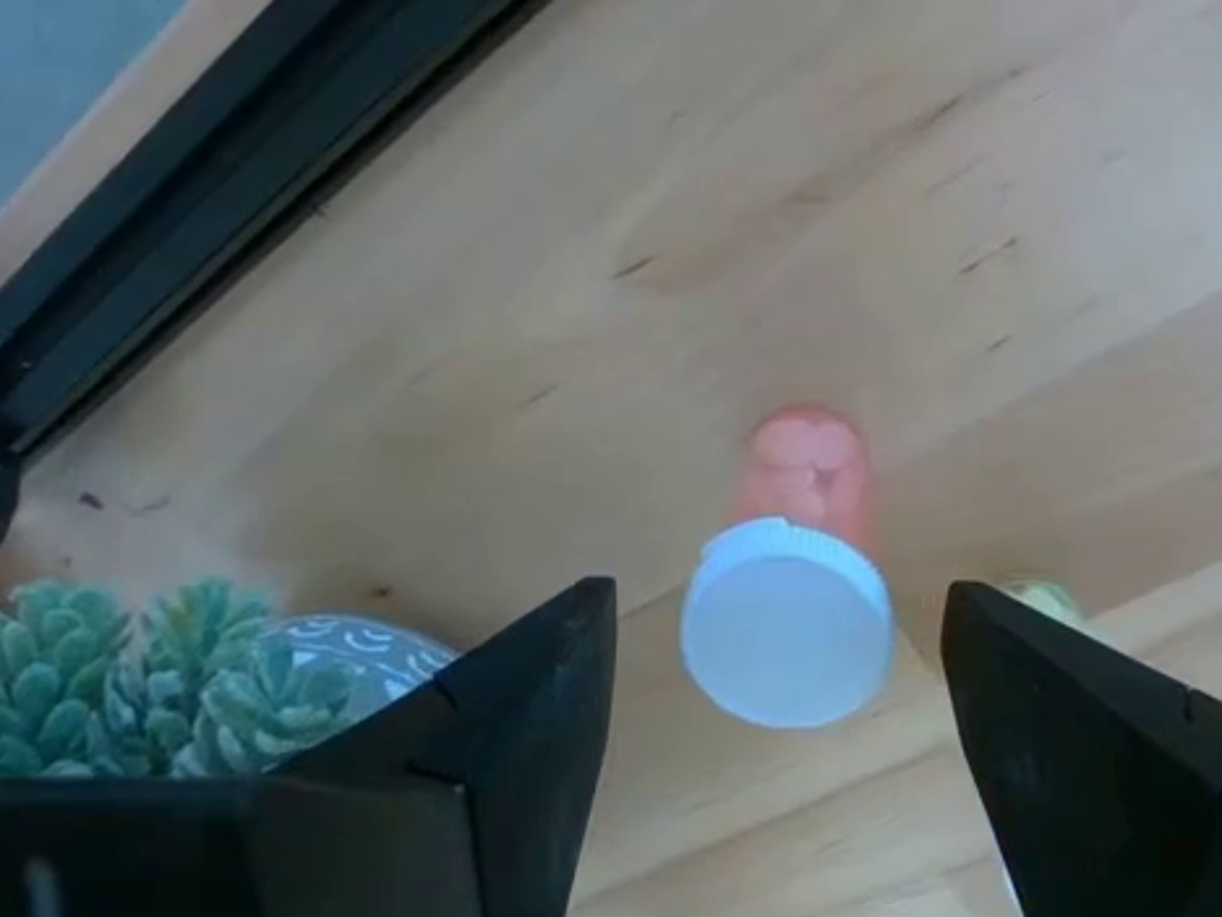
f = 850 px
grip width for the white cap at [789, 602]: 25 millimeters
the white cap at [789, 602] depth (from camera): 100 millimeters
